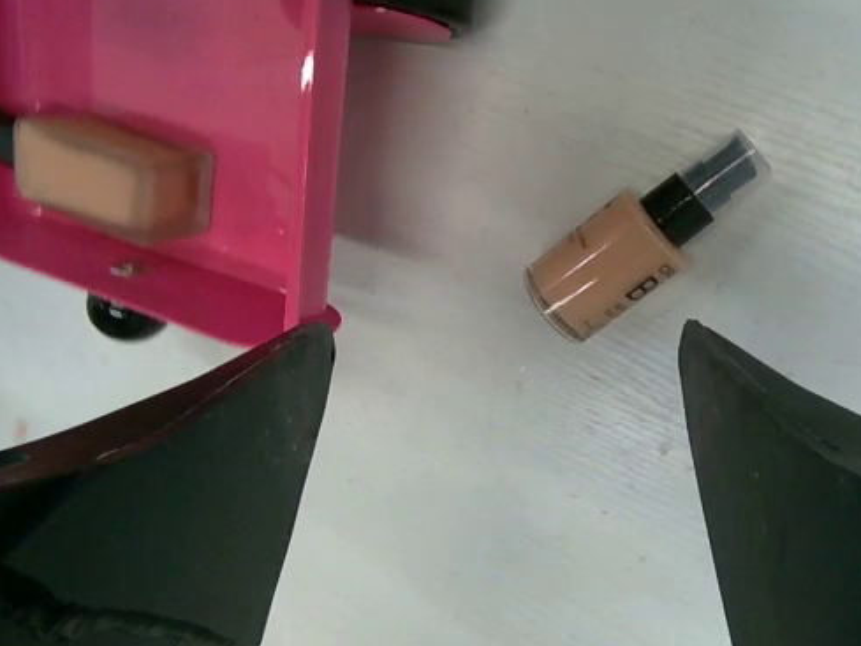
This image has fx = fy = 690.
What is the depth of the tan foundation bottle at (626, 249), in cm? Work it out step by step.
Physical size ~ 9.6 cm
Edges: (540, 311), (758, 154)
Apparent size = sqrt((758 - 540)**2 + (311 - 154)**2) = 269 px
Distance = focal length * physical size / apparent size = 690 * 9.6 / 269 = 24.6 cm
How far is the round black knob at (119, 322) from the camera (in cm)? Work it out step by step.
Physical size ~ 2.5 cm
Edges: (87, 309), (150, 335)
Apparent size = sqrt((150 - 87)**2 + (335 - 309)**2) = 68 px
Distance = focal length * physical size / apparent size = 690 * 2.5 / 68 = 25.4 cm
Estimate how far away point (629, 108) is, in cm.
27.3
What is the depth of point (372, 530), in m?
0.325
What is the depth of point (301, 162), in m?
0.215
